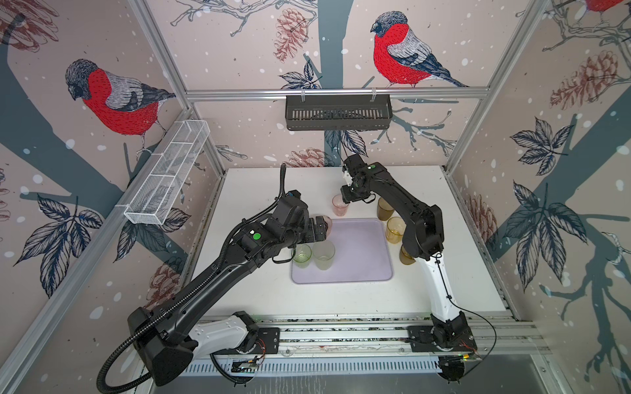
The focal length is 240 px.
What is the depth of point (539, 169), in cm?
72.5
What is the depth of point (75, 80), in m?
0.56
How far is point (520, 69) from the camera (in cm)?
84.1
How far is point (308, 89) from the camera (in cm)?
96.0
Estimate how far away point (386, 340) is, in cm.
75.4
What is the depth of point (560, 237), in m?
0.67
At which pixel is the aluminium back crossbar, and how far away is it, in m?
(479, 93), 0.926 m
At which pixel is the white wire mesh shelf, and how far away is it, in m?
(151, 205), 0.704 m
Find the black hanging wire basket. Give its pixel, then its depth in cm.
(314, 113), 107.5 cm
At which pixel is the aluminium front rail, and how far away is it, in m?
(508, 335), 0.767 m
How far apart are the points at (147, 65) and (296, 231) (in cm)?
74.1
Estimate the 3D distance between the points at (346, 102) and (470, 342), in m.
0.92
